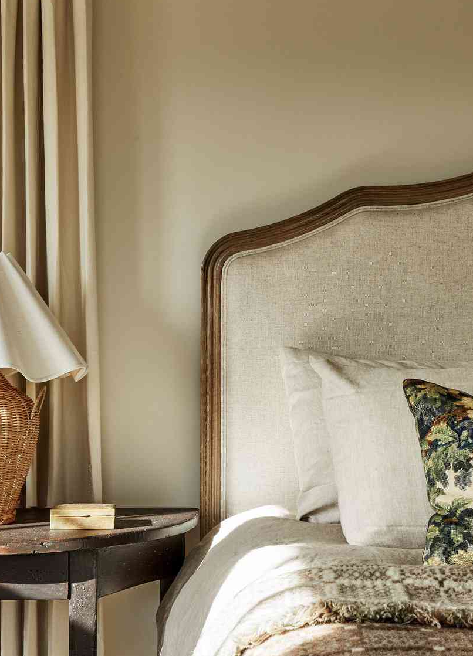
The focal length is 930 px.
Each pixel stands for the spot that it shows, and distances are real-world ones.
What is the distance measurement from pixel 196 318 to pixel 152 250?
0.20 m

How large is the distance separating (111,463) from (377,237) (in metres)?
0.85

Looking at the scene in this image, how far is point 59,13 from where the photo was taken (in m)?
2.28

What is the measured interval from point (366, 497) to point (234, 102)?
1091 millimetres

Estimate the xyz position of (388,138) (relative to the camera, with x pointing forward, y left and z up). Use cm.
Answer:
(237, -37, 47)

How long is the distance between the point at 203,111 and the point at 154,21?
0.82ft

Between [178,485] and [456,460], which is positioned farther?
[178,485]

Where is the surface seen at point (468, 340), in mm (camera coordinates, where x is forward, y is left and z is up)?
(2226, -547, -31)

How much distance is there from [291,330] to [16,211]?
714mm

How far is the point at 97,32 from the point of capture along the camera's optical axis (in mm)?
2361

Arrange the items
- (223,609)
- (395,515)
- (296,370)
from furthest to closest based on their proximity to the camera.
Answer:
(296,370) > (395,515) > (223,609)

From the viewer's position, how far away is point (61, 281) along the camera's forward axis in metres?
2.22

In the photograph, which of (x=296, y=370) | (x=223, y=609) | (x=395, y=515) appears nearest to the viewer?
(x=223, y=609)

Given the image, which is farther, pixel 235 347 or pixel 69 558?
pixel 235 347

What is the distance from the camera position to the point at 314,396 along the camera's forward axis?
2.09 metres

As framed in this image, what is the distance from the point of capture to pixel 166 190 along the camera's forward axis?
2.34 meters

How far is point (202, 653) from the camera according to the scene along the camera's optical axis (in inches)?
55.6

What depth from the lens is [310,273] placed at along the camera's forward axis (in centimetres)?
224

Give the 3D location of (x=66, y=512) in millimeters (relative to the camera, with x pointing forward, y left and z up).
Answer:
(1840, 342, -371)

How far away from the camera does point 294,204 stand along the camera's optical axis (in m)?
2.35

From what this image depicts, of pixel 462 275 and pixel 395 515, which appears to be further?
pixel 462 275

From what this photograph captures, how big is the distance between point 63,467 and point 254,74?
3.53 feet

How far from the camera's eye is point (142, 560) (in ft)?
6.39
